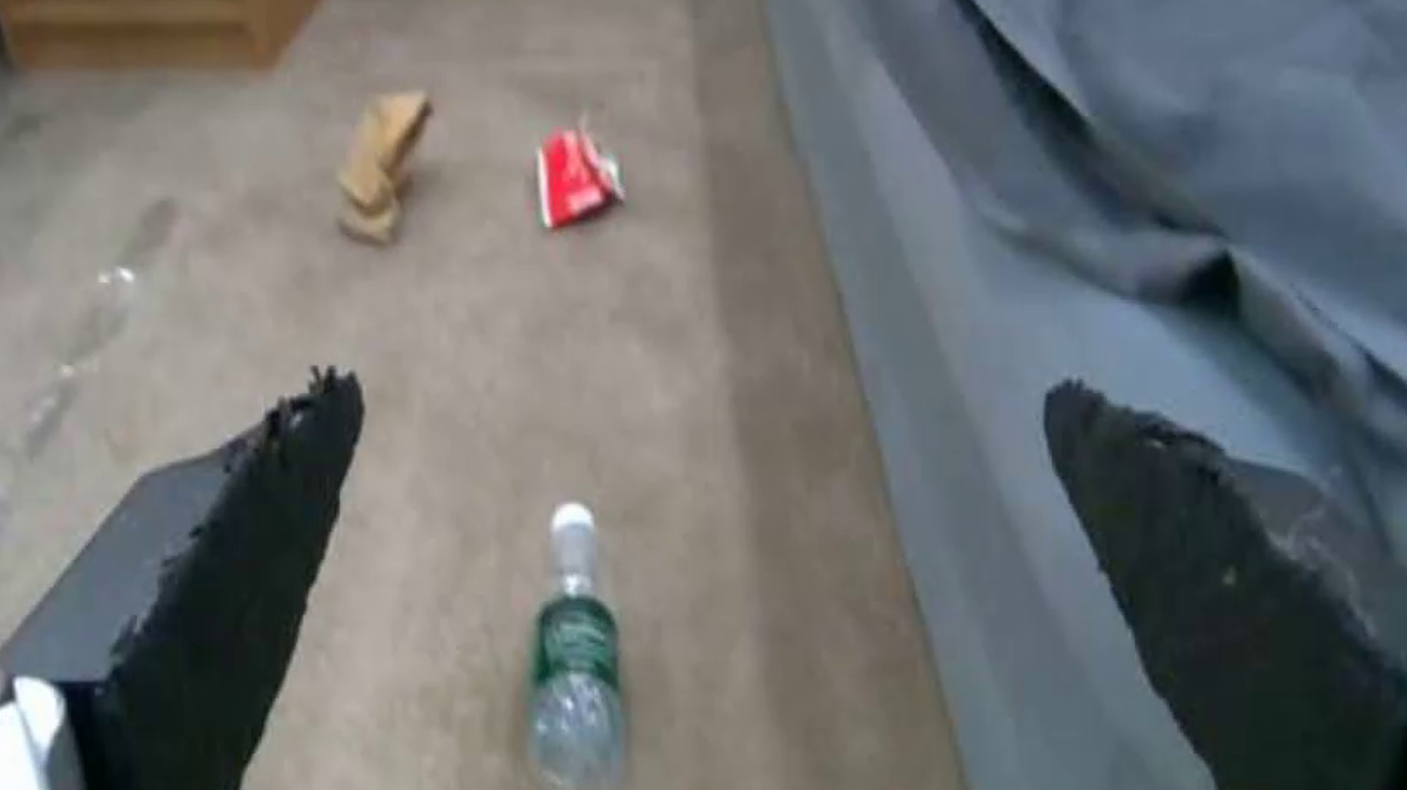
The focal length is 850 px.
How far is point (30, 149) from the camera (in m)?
1.16
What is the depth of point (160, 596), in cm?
7.5
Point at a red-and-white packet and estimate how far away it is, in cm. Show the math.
Location: (574, 175)
Edges: (537, 183), (618, 167)
Apparent span = sqrt((618 - 537)**2 + (183 - 167)**2) = 83 px
Physical span ~ 10.4 cm
Depth = focal length * physical span / apparent span = 850 * 10.4 / 83 = 106.5 cm
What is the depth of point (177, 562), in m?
0.08
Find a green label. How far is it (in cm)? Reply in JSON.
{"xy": [577, 659], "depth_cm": 52.4}
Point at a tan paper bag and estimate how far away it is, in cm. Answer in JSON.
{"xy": [382, 160], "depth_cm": 98.1}
